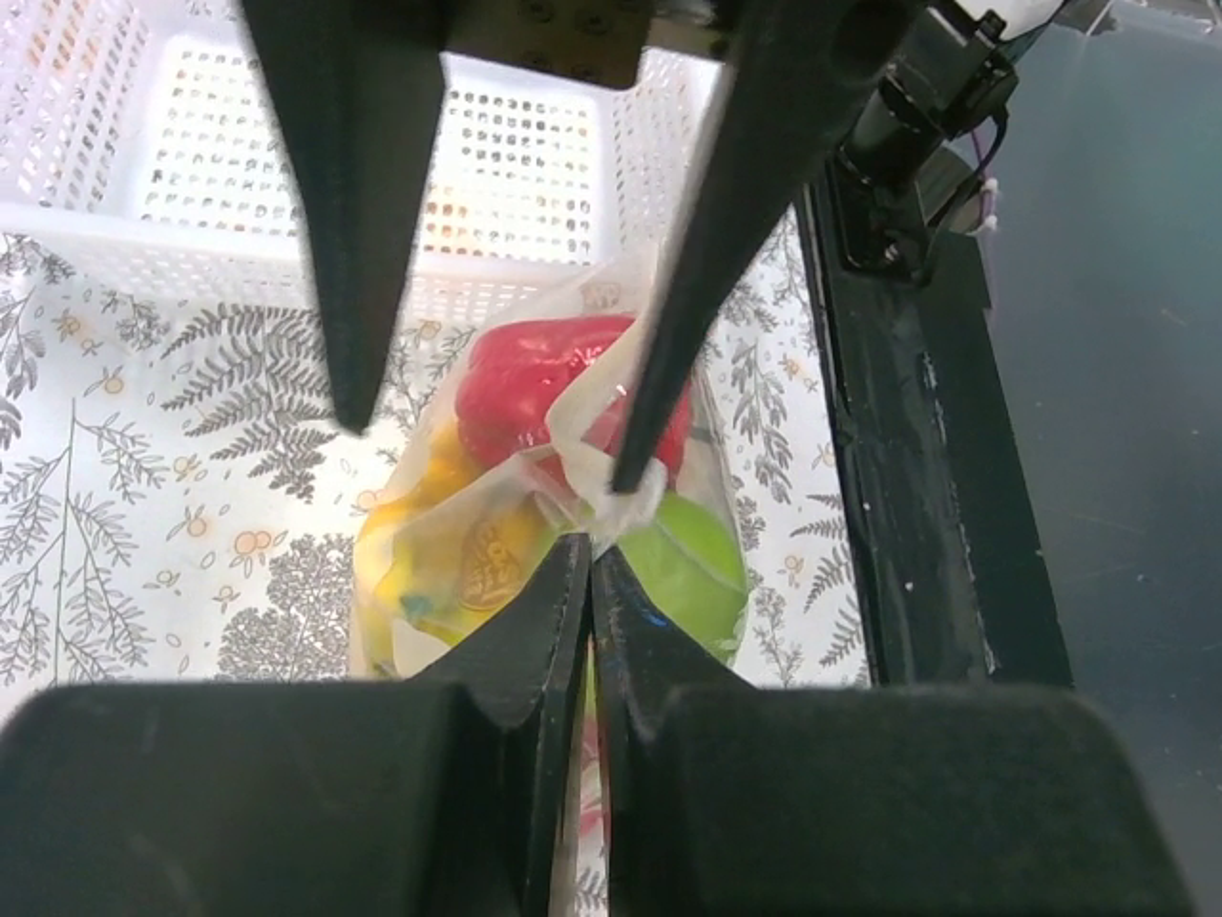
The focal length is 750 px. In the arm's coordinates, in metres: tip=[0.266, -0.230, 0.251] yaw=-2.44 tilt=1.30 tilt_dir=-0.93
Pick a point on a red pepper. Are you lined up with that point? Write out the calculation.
Red pepper: pixel (524, 362)
Where the gripper would land if lowered straight down: (491, 695)
Gap right in the image ≈ -0.007 m (as if seen from straight overhead; perspective puts the point's pixel right of the landing spot)
Gap up in the image ≈ 0.095 m
Image right, in the arm's axes = (cos(yaw), sin(yaw)) = (cos(-2.44), sin(-2.44)) = (-0.764, -0.645)
Image up, in the arm's axes = (-sin(yaw), cos(yaw)) = (0.645, -0.764)
Move = gap right × image right + gap up × image up = -0.007 × (-0.764, -0.645) + 0.095 × (0.645, -0.764) = (0.067, -0.068) m
Target = tip + move = (0.266, -0.230) + (0.067, -0.068) = (0.333, -0.298) m
Length of the move = √(0.067² + (-0.068)²) = 0.095 m
Lined up (within 0.02 m)? 0.095 ≥ 0.02, so no
